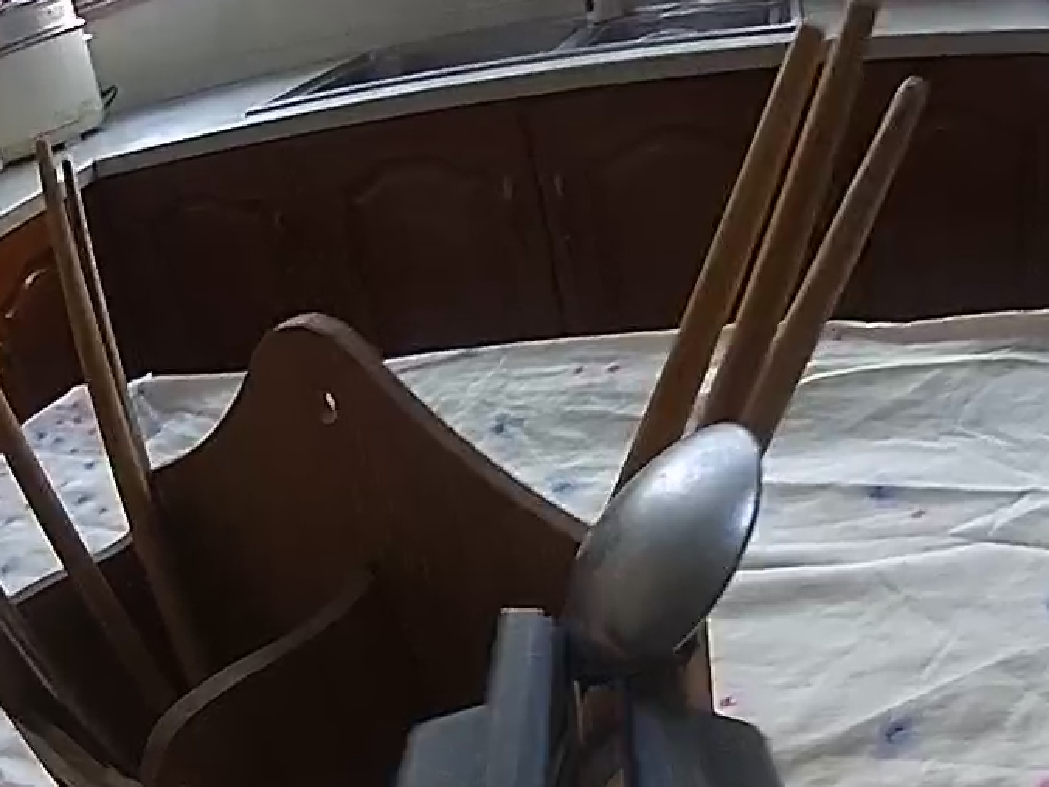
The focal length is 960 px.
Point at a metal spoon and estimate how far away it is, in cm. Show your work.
Position in the image: (666, 547)
Edges: (586, 659), (748, 432)
Size in the image = sqrt((748 - 586)**2 + (659 - 432)**2) = 279 px
True size ~ 3.3 cm
Distance = focal length * true size / size in the image = 960 * 3.3 / 279 = 11.4 cm
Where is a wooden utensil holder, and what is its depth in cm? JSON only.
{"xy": [346, 547], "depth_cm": 18.7}
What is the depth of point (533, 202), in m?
1.256
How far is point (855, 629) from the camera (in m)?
0.323
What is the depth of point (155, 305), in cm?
145.3
